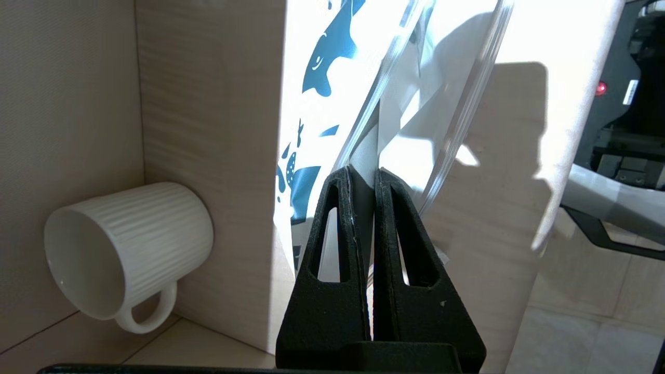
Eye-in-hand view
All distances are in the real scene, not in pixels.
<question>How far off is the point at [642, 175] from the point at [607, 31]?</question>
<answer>59.5 cm</answer>
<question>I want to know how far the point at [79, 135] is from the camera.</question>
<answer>26.7 cm</answer>
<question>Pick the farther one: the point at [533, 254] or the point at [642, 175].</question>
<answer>The point at [642, 175]</answer>
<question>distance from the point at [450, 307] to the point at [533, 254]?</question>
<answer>19.1 cm</answer>
